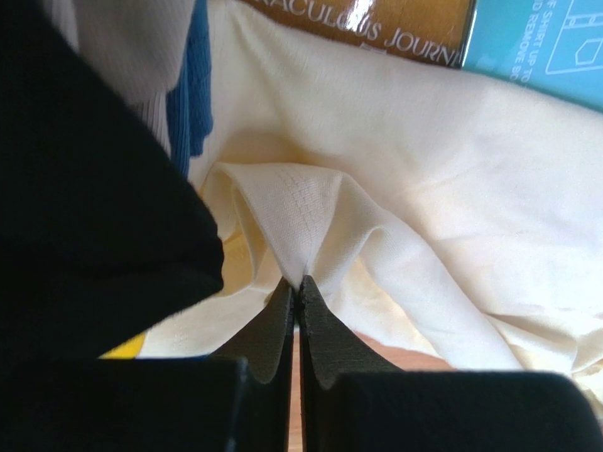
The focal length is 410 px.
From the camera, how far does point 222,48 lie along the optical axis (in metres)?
0.124

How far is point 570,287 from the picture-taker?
282 millimetres

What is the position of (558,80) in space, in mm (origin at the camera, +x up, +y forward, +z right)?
(55, 152, 96)

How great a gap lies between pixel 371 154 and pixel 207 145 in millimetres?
63

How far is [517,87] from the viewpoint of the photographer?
14.8 centimetres

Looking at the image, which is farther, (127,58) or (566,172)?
(566,172)

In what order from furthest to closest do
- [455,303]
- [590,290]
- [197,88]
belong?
[590,290] → [455,303] → [197,88]

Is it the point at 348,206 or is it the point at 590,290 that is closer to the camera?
the point at 348,206

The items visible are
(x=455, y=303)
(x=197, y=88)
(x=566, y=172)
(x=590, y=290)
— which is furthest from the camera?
(x=590, y=290)

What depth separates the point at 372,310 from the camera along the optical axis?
9.25 inches

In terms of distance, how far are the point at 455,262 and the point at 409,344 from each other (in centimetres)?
6.7

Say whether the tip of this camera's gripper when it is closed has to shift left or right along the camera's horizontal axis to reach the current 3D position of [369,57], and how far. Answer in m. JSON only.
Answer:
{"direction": "right", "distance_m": 0.023}

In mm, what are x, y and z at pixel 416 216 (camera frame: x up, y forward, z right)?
(4, 196, 55)

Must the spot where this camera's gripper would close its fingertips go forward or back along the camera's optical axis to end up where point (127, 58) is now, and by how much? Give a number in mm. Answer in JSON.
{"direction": "back", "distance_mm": 44}

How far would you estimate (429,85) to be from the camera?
14.1 cm

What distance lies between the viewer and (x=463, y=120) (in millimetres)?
150

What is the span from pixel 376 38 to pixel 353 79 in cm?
1.4

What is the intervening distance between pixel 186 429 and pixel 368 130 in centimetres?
13.5

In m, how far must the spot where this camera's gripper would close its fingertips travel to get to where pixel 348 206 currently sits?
0.037

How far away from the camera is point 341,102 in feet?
0.459

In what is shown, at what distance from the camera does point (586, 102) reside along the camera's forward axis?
0.162 meters

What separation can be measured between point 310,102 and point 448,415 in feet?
0.402

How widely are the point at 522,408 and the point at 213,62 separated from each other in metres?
0.123

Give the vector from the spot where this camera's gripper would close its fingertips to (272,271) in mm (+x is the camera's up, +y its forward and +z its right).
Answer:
(2, 16, -10)

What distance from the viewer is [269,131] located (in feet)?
0.495

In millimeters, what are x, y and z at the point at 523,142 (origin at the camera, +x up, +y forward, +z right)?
(34, 167, 91)

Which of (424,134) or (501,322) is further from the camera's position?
(501,322)
